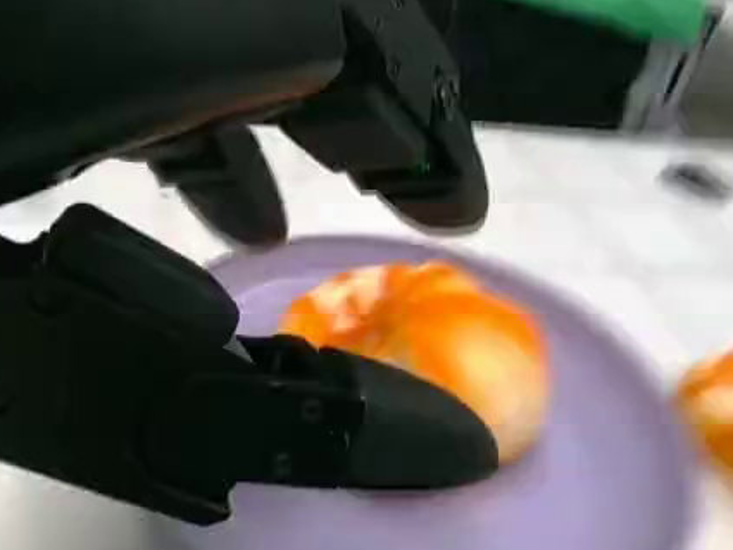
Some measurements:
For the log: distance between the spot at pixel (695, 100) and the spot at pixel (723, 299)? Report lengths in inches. 22.1 inches
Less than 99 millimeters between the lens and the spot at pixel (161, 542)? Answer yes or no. no
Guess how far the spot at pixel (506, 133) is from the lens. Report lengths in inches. 22.3 inches
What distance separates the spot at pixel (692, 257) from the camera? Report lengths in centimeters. 43.6 centimeters
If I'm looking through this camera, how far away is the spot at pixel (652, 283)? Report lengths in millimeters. 397 millimeters
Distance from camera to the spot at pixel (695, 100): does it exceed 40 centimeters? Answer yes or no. yes
